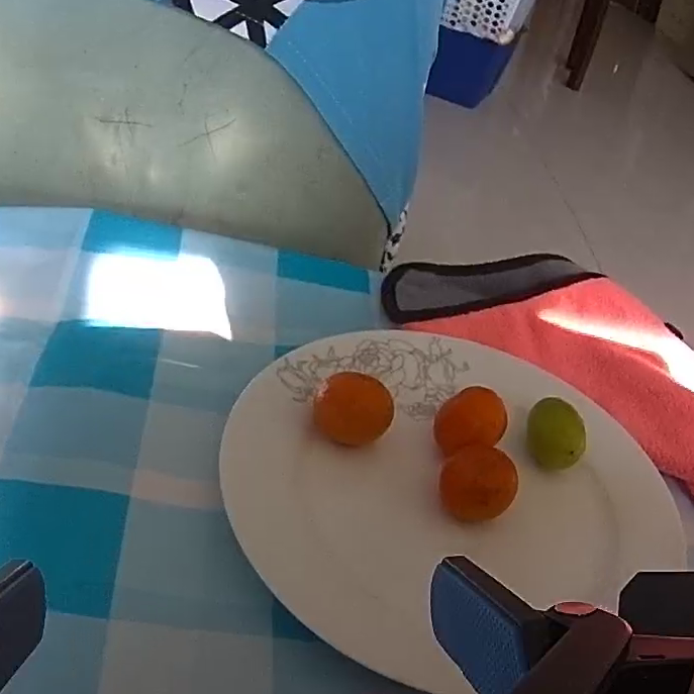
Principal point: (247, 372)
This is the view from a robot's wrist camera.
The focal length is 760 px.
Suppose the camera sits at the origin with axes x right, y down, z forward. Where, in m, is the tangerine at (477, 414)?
(0.102, 0.011, 0.316)

